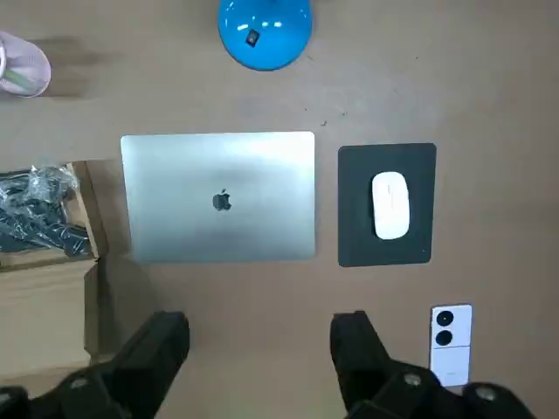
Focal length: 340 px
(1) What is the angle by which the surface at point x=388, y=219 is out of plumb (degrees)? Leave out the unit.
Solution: 82
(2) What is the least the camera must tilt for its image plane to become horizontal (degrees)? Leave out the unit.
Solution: 11
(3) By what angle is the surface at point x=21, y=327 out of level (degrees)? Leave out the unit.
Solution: 20
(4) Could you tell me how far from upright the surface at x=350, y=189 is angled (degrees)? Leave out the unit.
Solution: 89
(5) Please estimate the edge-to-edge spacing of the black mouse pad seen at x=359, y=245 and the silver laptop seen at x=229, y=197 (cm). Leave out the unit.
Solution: 4.0
